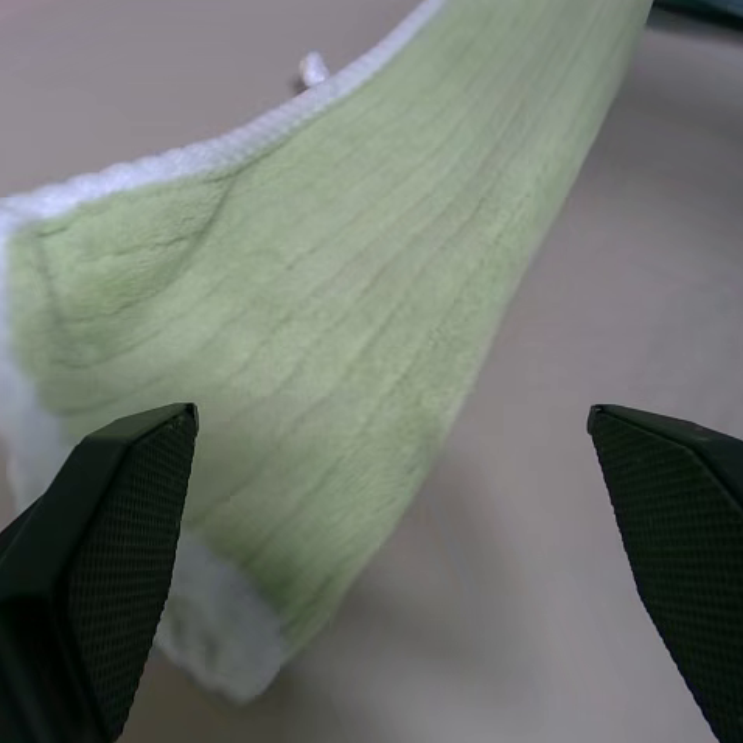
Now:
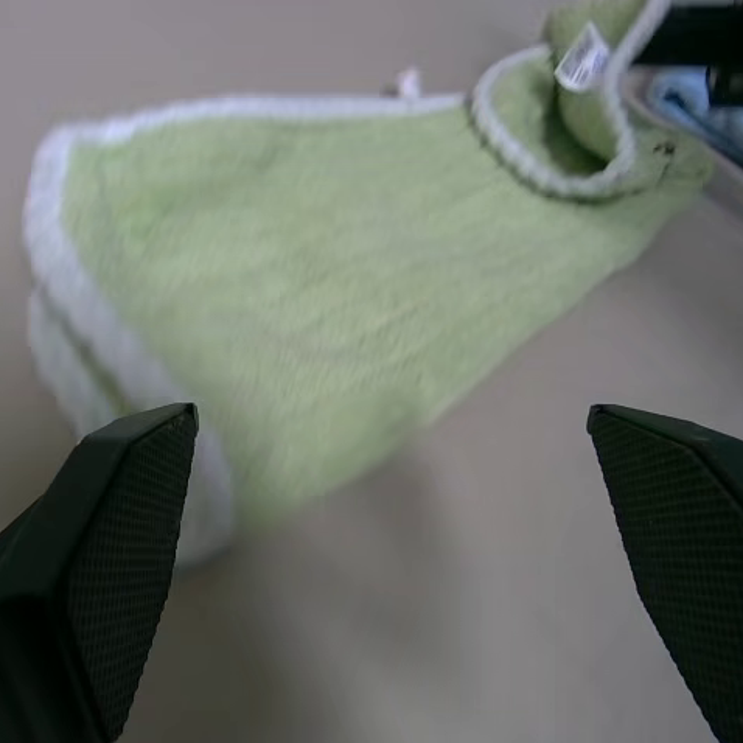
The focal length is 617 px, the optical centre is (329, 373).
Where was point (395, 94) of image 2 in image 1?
[303, 84]
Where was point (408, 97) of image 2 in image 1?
[318, 83]
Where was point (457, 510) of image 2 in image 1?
[502, 505]
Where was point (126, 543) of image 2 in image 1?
on the gripper
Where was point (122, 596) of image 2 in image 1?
on the gripper
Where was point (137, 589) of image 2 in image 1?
on the gripper
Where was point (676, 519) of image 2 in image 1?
on the gripper
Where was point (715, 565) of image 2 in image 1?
on the gripper
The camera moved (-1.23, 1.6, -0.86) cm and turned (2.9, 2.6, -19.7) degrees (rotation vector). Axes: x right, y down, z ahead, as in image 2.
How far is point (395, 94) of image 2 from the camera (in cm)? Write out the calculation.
In image 1: (303, 84)
Lens distortion: small
Without the rotation = (303, 84) rotated by (-2.9, -2.6, 19.7) degrees = (368, 124)
Disparity in y = 124 − 94 = 30 px
Pixels from centre = 124 − 373 = -249 px
Depth = (focal length × move down − pixels from centre × move ahead) / disparity = (617 × 1.6 − (-249) × (-0.86)) / 30 = (987.2 − 214.14) / 30 = 773.06 / 30 = 25.8 cm
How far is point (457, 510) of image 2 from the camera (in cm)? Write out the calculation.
In image 1: (502, 505)
Lens distortion: small
Without the rotation = (502, 505) rotated by (-2.9, -2.6, 19.7) degrees = (415, 582)
Disparity in y = 582 − 510 = 72 px
Pixels from centre = 582 − 373 = 209 px
Depth = (focal length × move down − pixels from centre × move ahead) / disparity = (617 × 1.6 − 209 × (-0.86)) / 72 = (987.2 − (-179.74)) / 72 = 1166.94 / 72 = 16.2 cm
